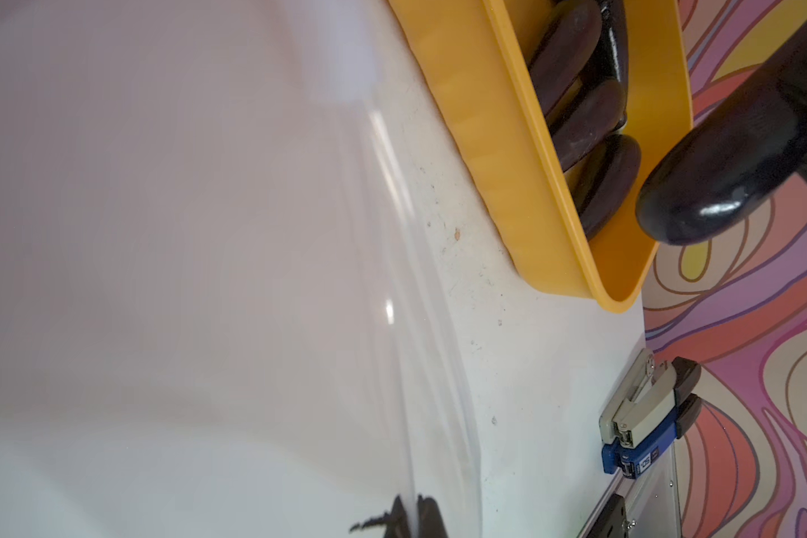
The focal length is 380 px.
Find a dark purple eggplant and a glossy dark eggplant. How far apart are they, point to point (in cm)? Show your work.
Dark purple eggplant: pixel (570, 40), depth ≈ 27.5 cm
Glossy dark eggplant: pixel (592, 112), depth ≈ 28.7 cm
Gap across the image ≈ 4.9 cm
Depth gap = 28.7 − 27.5 = 1.2 cm
Distance = √(gap across the image² + depth gap²) = √(4.9² + 1.2²) = 5.0 cm
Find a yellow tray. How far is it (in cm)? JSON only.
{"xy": [473, 19], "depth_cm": 17.6}
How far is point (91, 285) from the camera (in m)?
0.127
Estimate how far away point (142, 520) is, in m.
0.140
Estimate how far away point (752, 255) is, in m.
0.439
